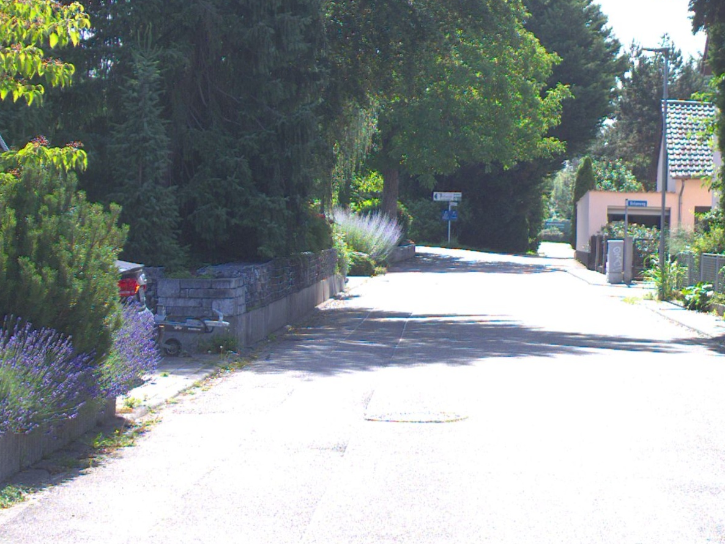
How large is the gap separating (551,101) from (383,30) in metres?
43.9

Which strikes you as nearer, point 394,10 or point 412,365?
point 412,365

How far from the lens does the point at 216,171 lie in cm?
2754

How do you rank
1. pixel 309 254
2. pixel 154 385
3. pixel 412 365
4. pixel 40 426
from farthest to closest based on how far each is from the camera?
1. pixel 309 254
2. pixel 412 365
3. pixel 154 385
4. pixel 40 426

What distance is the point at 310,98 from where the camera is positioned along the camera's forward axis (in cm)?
2938

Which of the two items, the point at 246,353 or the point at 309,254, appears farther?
the point at 309,254

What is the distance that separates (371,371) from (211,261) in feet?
26.8

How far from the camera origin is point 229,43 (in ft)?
92.6

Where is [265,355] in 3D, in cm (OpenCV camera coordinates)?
(-102, 87, 2206)

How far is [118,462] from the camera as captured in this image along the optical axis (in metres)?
12.3

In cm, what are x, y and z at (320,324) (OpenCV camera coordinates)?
(-57, 71, 2864)

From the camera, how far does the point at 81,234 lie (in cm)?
1290

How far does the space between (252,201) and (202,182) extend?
7.15ft

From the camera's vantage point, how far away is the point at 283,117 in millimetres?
28430

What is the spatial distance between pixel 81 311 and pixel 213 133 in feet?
49.4

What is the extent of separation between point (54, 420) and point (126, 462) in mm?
679

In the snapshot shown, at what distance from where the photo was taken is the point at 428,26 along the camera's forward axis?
33.2 m

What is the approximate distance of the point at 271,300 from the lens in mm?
24789

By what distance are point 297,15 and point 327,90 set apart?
256 inches

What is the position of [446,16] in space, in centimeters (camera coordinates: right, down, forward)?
(126, -381, 3143)

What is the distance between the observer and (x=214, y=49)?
2843 centimetres

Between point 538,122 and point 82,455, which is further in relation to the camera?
point 538,122

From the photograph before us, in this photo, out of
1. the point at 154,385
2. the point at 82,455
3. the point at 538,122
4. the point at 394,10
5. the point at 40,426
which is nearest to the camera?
the point at 40,426
